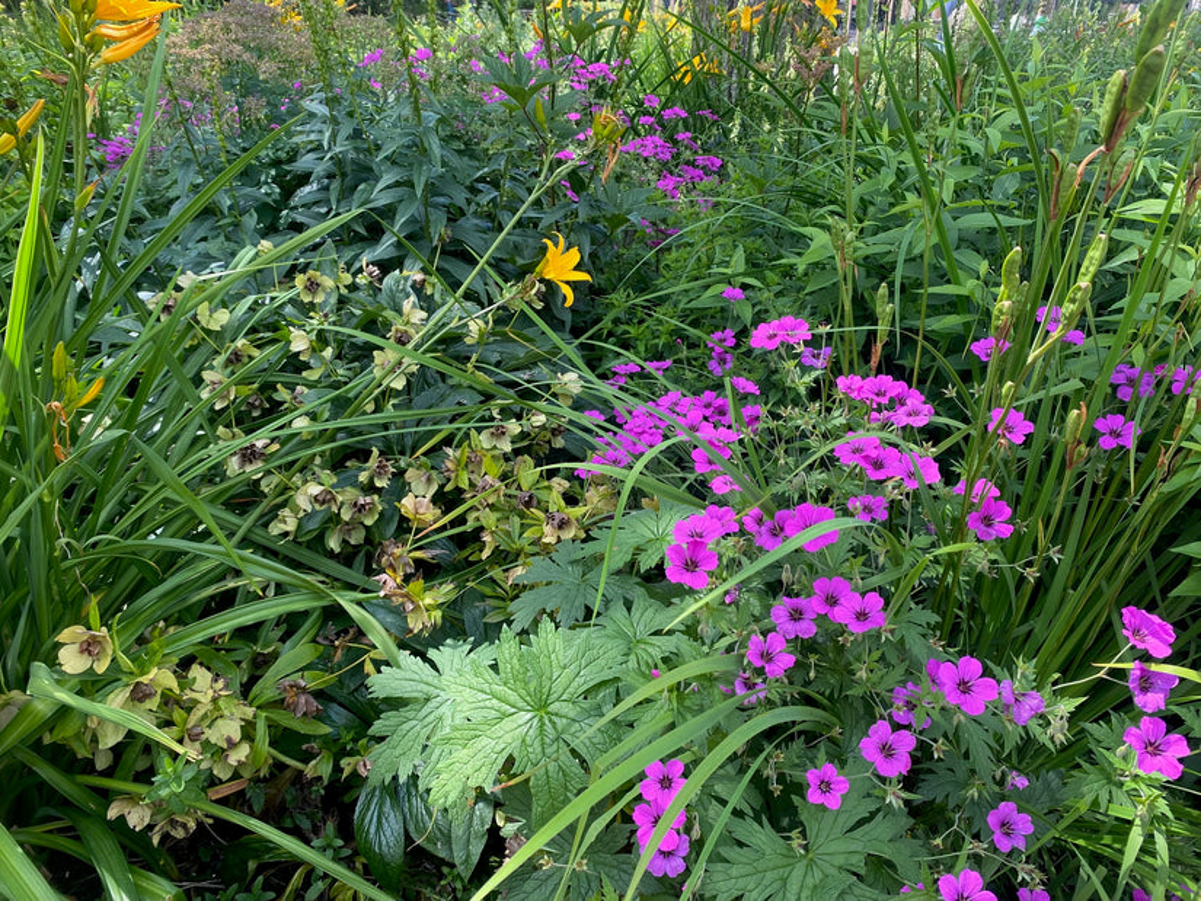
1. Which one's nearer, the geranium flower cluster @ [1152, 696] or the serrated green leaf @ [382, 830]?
geranium flower cluster
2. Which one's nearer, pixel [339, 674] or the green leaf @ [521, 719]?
green leaf @ [521, 719]
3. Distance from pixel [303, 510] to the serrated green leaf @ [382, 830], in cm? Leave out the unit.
28.5
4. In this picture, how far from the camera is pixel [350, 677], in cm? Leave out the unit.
90.4
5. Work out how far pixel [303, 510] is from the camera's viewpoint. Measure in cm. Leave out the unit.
93.8
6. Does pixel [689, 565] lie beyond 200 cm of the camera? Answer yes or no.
No
